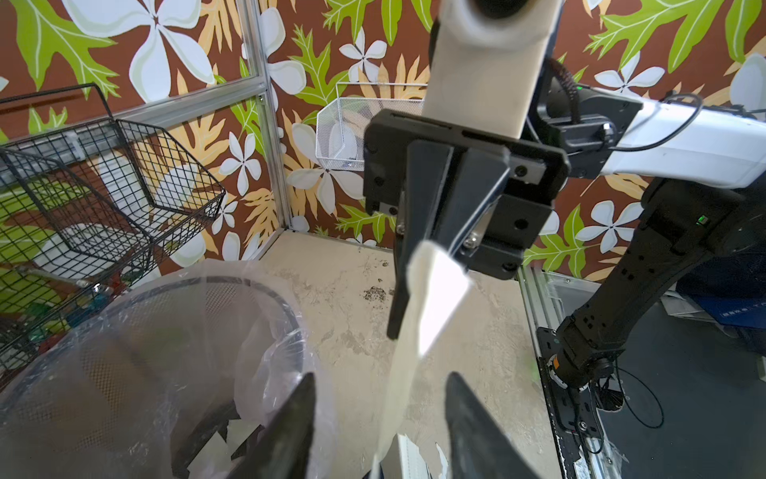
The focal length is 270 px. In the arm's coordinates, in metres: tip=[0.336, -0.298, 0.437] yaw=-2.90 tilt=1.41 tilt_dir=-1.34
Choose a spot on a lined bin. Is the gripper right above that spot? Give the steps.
Lined bin: at (257, 290)
Where the gripper would land: below the image
Offset right in the image ≈ -0.139 m
Offset up in the image ≈ 0.172 m
Image right, in the arm's axes = (cos(yaw), sin(yaw)) = (cos(-2.90), sin(-2.90)) = (-0.971, -0.239)
Image up, in the arm's axes = (-sin(yaw), cos(yaw)) = (0.239, -0.971)
Move = offset right × image right + offset up × image up = -0.139 × (-0.971, -0.239) + 0.172 × (0.239, -0.971) = (0.176, -0.134) m
Target = tip + move = (0.336, -0.298) + (0.176, -0.134) = (0.512, -0.432) m
Distance to move = √(0.176² + (-0.134)²) = 0.221 m
Lined up (within 0.02 m)? 0.221 ≥ 0.02, so no
